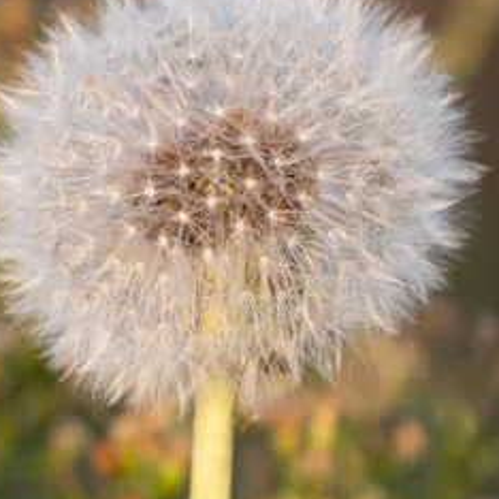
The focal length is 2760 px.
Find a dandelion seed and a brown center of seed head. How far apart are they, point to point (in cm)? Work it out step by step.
Dandelion seed: at (224, 180), depth ≈ 24.8 cm
Brown center of seed head: at (224, 182), depth ≈ 24.8 cm
Offset across the image ≈ 0.0 cm
Depth offset = 24.8 - 24.8 = 0.0 cm
Total distance = √(offset across the image² + depth offset²) = √(0.0² + 0.0²) = 0.0 cm
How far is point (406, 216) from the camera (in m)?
0.262
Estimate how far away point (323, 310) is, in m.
0.258
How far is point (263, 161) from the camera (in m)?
0.249
